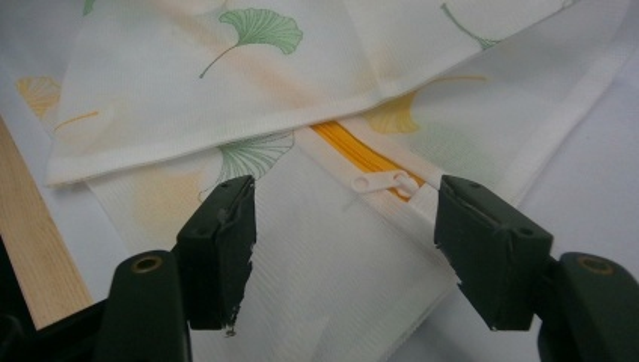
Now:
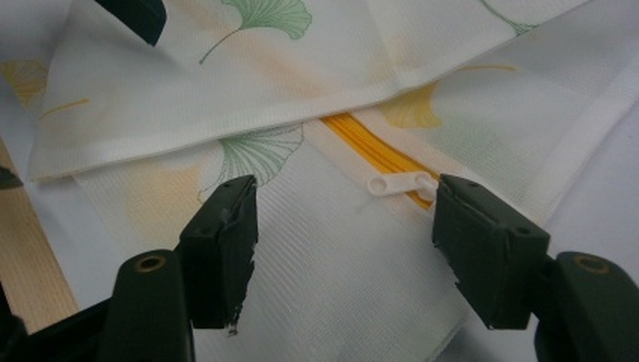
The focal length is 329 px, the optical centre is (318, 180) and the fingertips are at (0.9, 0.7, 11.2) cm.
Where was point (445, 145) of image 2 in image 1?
[422, 148]
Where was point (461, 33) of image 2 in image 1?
[436, 48]
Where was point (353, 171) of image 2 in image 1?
[338, 172]
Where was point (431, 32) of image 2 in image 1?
[410, 47]
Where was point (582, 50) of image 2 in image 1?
[547, 60]
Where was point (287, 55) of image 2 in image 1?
[279, 68]
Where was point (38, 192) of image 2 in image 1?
[53, 197]
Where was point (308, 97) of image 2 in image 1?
[298, 107]
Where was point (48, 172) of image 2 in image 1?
[63, 178]
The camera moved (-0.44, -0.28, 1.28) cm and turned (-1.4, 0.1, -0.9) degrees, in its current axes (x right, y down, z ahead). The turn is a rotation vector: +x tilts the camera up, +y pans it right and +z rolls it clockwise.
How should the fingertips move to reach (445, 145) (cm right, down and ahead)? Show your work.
In image 1: (422, 148)
Lens distortion: small
With the camera's turn undone = (422, 148) rotated by (1.4, -0.1, 0.9) degrees = (422, 142)
Shift in x = 422 − 445 = -23 px
Pixels from centre = 422 − 318 = 104 px
Depth = (focal length × move right − pixels from centre × move ahead) / shift = (329 × (-0.44) − 104 × 1.28) / (-23) = (-144.76 − 133.12) / (-23) = -277.88 / (-23) = 12.1 cm
Right of the camera = (x − centre x) × depth / focal length = (445 − 318) × 12.1 / 329 = 4.7 cm
Down from the camera = (y − centre y) × depth / focal length = (145 − 180) × 12.1 / 329 = -1.3 cm
From the fingertips = (right, down, depth) − fingertips = (4.7, -1.3, 12.1) − (0.9, 0.7, 11.2) = (3.8, -2.0, 0.9) cm
Between the fingers? maybe
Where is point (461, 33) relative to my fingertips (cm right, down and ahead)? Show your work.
In image 1: (436, 48)
Lens distortion: small
With the camera's turn undone = (436, 48) rotated by (1.4, -0.1, 0.9) degrees = (439, 41)
Shift in x = 439 − 461 = -22 px
Pixels from centre = 439 − 318 = 121 px
Depth = (focal length × move right − pixels from centre × move ahead) / shift = (329 × (-0.44) − 121 × 1.28) / (-22) = (-144.76 − 154.88) / (-22) = -299.64 / (-22) = 13.6 cm
Right of the camera = (x − centre x) × depth / focal length = (461 − 318) × 13.6 / 329 = 5.9 cm
Down from the camera = (y − centre y) × depth / focal length = (33 − 180) × 13.6 / 329 = -6.1 cm
From the fingertips = (right, down, depth) − fingertips = (5.9, -6.1, 13.6) − (0.9, 0.7, 11.2) = (5.0, -6.8, 2.4) cm
Between the fingers? no
